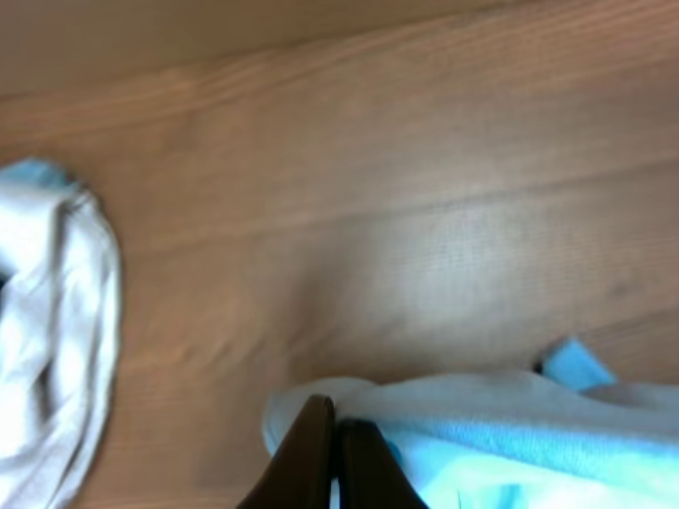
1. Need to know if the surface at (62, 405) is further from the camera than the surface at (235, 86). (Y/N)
N
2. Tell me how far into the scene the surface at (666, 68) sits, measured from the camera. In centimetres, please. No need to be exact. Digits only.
38
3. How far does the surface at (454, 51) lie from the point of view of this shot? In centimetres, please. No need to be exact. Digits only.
40
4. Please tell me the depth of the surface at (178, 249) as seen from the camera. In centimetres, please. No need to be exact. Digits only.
40
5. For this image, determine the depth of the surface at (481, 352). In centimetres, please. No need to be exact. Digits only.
37
